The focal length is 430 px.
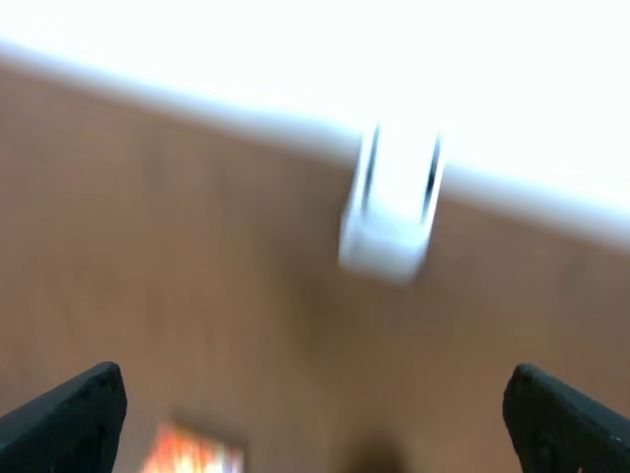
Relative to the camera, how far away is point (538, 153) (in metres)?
0.480

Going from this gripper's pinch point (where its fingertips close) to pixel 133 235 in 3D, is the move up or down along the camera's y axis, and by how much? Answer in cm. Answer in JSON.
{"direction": "up", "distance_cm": 3.5}

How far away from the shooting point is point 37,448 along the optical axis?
6.7 centimetres

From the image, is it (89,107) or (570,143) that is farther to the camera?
(89,107)

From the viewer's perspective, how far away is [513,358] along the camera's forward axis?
0.449m

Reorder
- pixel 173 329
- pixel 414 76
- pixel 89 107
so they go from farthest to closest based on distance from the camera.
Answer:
1. pixel 89 107
2. pixel 414 76
3. pixel 173 329

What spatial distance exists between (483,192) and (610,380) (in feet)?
0.830

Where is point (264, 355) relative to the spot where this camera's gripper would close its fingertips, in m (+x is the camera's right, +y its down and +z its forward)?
(-0.046, 0.079, 0.309)

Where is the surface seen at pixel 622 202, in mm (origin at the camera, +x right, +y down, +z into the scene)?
(372, -40, 513)

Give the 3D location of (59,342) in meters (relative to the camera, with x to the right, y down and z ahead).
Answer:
(-0.229, 0.095, 0.377)

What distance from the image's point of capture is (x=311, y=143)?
1.781 feet

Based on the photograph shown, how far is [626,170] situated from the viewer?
0.472m

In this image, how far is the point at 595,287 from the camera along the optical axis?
0.512 metres

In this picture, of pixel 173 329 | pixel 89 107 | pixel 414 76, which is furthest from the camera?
pixel 89 107

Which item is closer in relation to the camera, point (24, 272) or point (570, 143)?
point (24, 272)

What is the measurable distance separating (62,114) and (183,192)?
179mm

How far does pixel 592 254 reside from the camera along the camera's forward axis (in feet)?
1.761

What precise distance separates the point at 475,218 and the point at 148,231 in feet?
1.259

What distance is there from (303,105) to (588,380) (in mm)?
433

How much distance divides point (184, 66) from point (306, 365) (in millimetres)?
360

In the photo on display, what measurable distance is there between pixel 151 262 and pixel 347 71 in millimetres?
282

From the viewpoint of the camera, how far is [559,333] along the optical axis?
1.552ft

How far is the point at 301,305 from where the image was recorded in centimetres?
43.5

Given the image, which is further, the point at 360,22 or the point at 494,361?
the point at 494,361

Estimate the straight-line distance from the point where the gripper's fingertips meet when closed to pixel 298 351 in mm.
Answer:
326

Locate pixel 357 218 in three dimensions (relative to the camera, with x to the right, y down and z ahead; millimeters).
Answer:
(43, -18, 428)

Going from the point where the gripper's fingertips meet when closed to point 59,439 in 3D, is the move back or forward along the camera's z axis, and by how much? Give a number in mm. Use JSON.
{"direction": "back", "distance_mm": 22}
